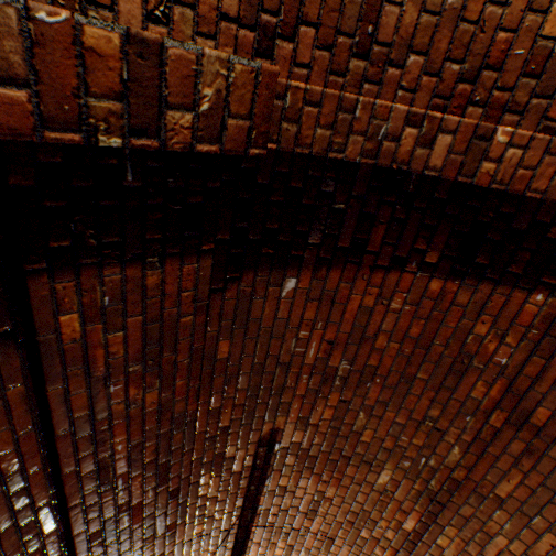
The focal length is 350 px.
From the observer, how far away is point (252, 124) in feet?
4.84

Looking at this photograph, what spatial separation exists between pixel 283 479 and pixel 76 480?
74.4 inches

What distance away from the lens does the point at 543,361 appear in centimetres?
220

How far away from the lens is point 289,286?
2240mm

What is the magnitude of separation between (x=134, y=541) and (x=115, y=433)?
4.23ft

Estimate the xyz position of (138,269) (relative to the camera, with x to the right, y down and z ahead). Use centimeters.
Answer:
(-64, -4, 160)

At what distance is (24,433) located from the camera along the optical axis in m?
1.72

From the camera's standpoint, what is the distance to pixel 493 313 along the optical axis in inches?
87.8

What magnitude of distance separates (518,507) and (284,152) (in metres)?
2.98

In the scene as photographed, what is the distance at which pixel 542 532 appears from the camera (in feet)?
8.06

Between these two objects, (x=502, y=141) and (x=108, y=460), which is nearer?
(x=502, y=141)

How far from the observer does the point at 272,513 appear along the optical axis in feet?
11.4

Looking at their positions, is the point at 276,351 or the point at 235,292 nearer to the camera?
the point at 235,292

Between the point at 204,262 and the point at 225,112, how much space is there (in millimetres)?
727

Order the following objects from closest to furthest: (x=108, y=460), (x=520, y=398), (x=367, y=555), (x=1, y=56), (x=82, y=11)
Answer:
(x=1, y=56) < (x=82, y=11) < (x=108, y=460) < (x=520, y=398) < (x=367, y=555)

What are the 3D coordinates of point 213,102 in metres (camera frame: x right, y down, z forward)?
(-0.24, -0.65, 1.33)

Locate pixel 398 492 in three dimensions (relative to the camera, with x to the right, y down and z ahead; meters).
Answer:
(1.06, 1.91, 3.05)

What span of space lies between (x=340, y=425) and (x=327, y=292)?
129cm

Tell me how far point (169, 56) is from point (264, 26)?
58cm

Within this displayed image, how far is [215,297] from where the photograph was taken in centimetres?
210

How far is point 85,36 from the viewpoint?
1.02 m

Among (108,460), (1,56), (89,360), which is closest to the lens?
(1,56)
